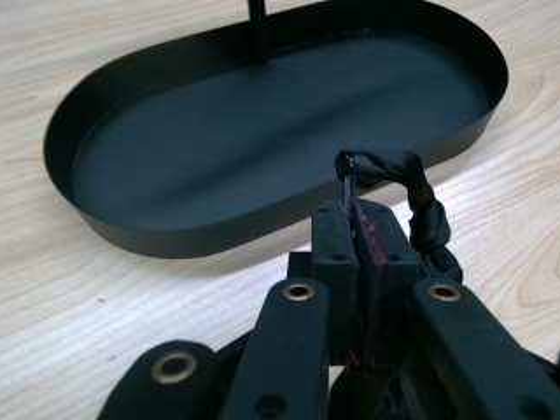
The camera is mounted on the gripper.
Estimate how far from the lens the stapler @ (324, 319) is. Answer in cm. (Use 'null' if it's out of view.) null
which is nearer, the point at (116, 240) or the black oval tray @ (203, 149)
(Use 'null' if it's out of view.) point at (116, 240)
